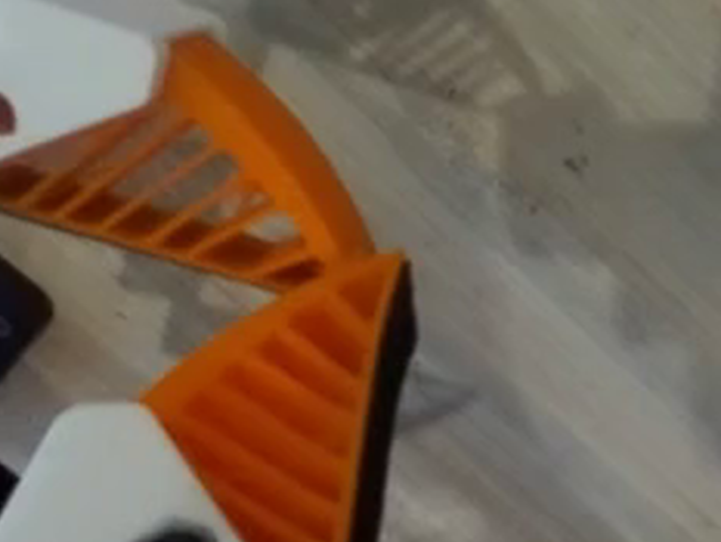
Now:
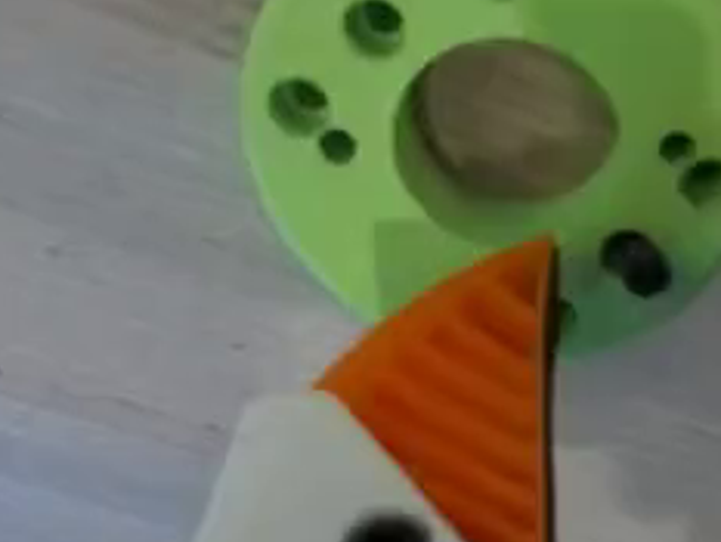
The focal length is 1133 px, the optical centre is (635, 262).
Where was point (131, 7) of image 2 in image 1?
out of view
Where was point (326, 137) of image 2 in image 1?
out of view
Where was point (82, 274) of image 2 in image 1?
[664, 178]
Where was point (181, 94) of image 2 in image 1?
out of view
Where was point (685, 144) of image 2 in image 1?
out of view
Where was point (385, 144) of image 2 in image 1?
out of view
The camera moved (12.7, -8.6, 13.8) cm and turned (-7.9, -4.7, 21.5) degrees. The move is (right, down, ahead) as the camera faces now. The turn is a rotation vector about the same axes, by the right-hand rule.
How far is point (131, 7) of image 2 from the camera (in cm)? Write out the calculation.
Match in image 1: out of view, so can't triangulate
Depth ≈ 19.7 cm
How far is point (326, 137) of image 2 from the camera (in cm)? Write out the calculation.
Match in image 1: out of view, so can't triangulate
Depth ≈ 19.0 cm
